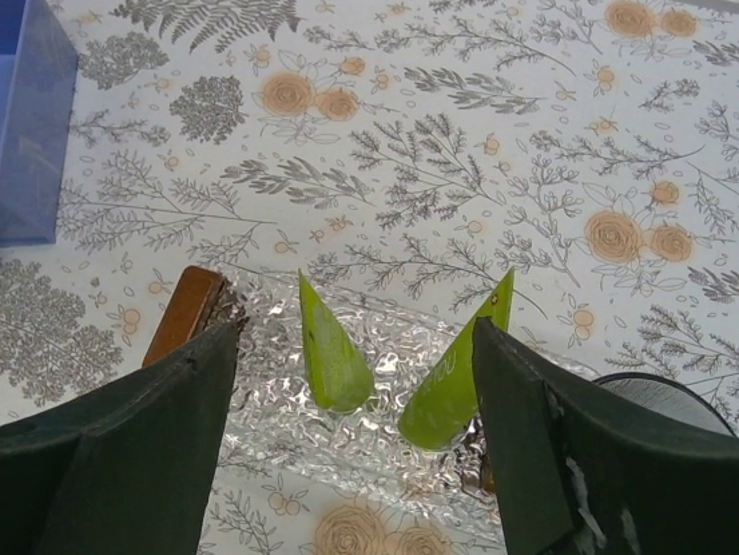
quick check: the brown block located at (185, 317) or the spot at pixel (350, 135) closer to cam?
the brown block located at (185, 317)
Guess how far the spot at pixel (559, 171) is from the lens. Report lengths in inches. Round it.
approximately 15 inches
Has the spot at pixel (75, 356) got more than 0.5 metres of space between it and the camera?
no
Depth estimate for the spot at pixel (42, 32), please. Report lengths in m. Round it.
approximately 0.35 metres
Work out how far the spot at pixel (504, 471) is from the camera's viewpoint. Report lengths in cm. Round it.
approximately 12 centimetres
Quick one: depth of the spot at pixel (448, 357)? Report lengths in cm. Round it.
approximately 22 centimetres
